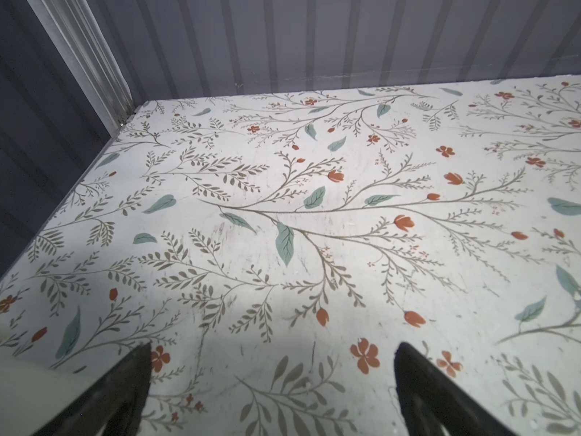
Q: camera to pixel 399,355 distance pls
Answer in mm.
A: 94 mm
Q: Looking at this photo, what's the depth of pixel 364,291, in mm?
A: 172 mm
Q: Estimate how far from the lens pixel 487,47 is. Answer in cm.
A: 35.8 cm
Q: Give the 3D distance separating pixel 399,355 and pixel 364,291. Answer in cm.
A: 7.8 cm
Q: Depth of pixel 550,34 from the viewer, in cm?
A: 34.5 cm
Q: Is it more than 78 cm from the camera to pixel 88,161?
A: no
